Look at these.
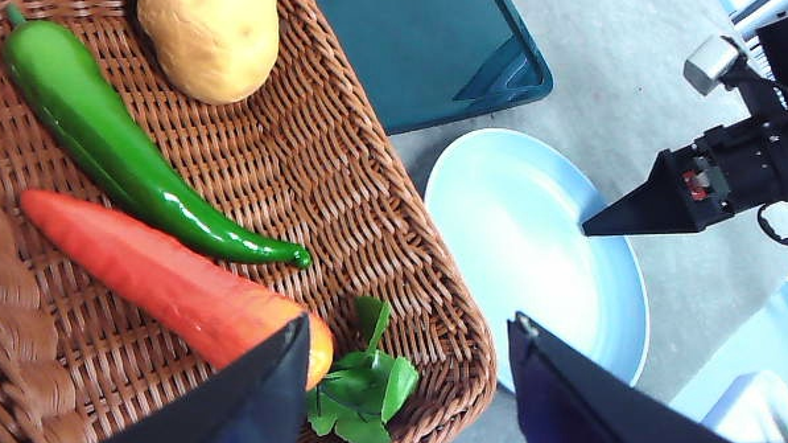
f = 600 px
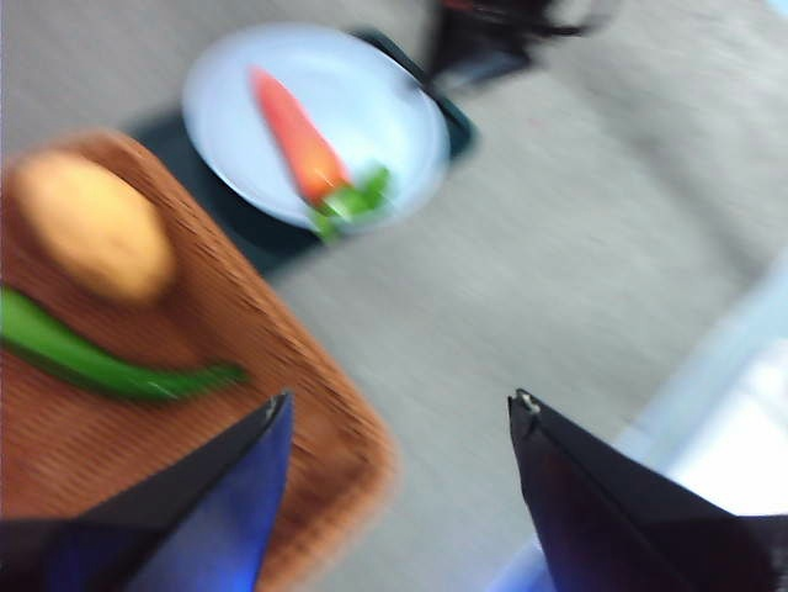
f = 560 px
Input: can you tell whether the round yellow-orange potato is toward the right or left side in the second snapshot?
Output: left
